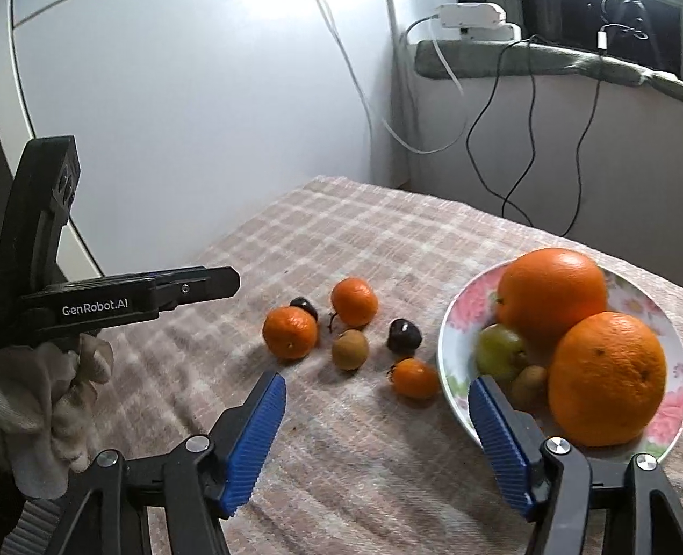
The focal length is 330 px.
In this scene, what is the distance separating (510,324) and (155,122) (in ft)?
1.371

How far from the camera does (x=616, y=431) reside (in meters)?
0.104

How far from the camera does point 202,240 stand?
0.429 metres

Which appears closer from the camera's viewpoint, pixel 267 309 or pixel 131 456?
pixel 131 456

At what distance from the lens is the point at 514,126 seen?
0.467 metres

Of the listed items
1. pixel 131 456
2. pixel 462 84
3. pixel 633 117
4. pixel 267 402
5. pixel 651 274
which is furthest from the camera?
pixel 462 84

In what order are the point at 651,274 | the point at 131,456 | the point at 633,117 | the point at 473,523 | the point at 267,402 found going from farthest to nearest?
the point at 633,117
the point at 651,274
the point at 131,456
the point at 473,523
the point at 267,402

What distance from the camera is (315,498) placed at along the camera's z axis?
15.5 cm

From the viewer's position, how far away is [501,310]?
0.189m

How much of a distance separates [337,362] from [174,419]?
0.439ft

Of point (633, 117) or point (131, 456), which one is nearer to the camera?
point (131, 456)

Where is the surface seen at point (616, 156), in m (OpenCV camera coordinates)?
(0.432, -0.206, 0.369)

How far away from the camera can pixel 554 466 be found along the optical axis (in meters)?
0.057

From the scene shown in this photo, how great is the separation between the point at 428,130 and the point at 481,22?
0.852 feet

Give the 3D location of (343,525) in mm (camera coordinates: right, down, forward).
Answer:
(-2, 130, 140)

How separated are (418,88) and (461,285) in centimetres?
49.8

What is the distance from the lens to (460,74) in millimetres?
486

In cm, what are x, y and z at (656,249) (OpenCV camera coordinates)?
(54.7, -6.1, 38.1)

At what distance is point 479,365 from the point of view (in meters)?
0.178

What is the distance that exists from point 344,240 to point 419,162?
42.6 centimetres

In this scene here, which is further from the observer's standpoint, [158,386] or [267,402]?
[158,386]

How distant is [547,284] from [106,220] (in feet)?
1.426

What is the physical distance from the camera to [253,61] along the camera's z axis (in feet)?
1.243
